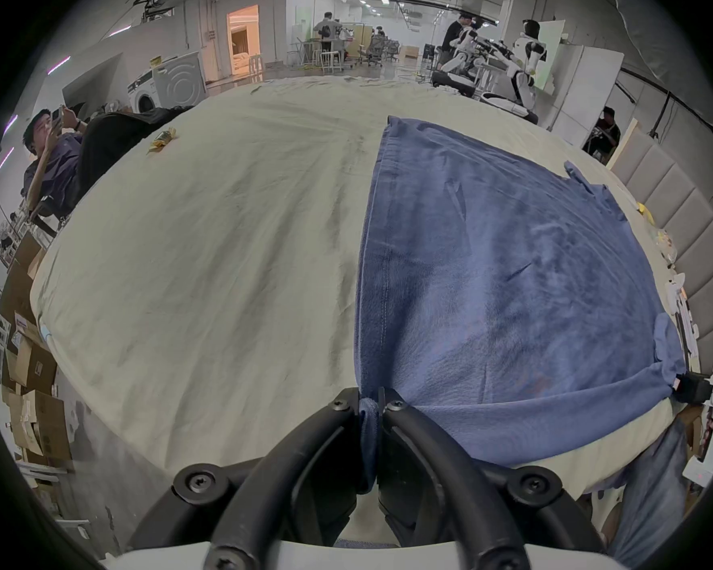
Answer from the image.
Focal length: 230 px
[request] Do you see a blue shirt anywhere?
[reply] yes
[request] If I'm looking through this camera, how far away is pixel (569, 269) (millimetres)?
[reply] 187
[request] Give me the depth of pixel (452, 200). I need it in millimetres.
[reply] 221
